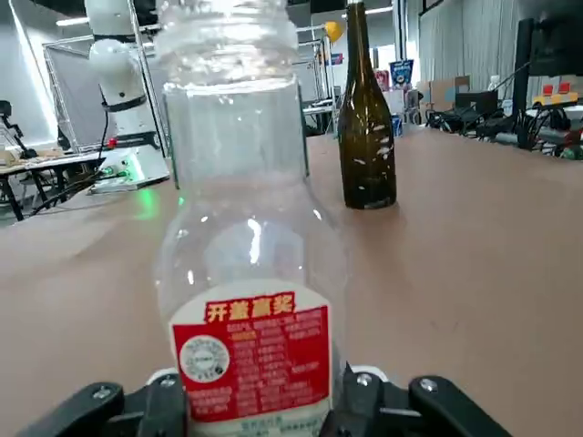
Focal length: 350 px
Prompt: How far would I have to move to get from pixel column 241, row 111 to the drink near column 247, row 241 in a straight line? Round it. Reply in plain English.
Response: Between pixel column 241, row 111 and the drink near column 247, row 241, the distance is 0.04 m.

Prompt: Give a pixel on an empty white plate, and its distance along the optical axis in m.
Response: I don't see an empty white plate.

